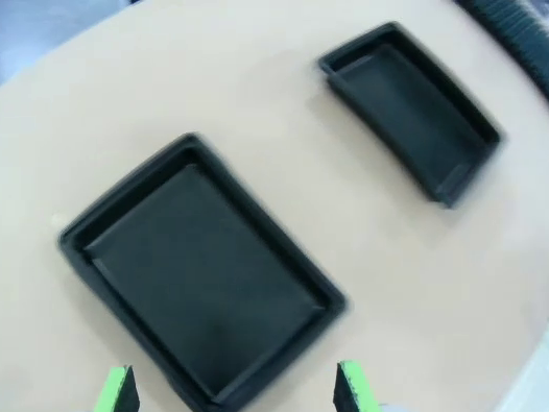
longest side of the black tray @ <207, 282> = 0.185 metres.
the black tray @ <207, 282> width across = 0.131 metres.
